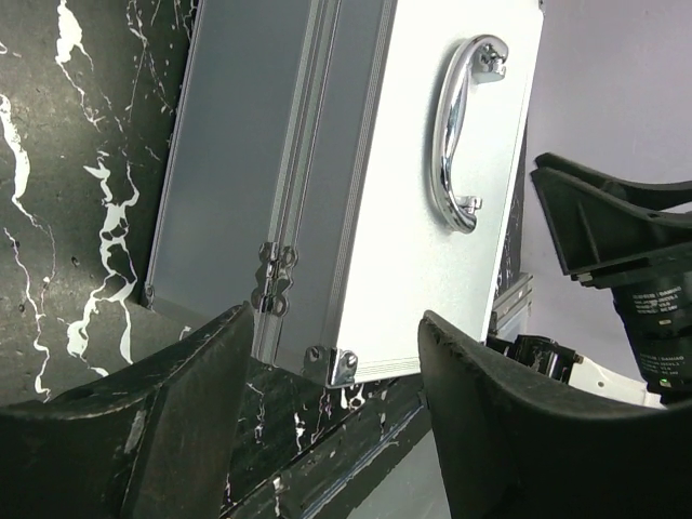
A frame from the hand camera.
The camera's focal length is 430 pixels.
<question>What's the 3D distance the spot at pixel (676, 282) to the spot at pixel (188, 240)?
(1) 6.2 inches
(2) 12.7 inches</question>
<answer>(2)</answer>
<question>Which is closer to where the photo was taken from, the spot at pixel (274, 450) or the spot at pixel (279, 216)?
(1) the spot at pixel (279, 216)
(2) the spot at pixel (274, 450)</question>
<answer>(1)</answer>
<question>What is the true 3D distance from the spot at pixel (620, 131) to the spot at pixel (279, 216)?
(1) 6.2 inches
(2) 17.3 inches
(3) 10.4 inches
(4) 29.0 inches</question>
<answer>(4)</answer>
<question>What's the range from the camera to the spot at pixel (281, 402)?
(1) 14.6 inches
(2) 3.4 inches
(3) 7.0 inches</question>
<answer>(1)</answer>
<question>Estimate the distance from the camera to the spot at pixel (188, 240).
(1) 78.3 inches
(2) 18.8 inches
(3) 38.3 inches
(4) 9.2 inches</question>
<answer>(4)</answer>
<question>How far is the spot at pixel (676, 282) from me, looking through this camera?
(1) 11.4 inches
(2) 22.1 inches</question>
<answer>(1)</answer>
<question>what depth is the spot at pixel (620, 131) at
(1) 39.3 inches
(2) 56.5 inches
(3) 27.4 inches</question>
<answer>(3)</answer>
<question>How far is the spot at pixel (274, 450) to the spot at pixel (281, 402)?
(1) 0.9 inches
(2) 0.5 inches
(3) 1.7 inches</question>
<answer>(3)</answer>
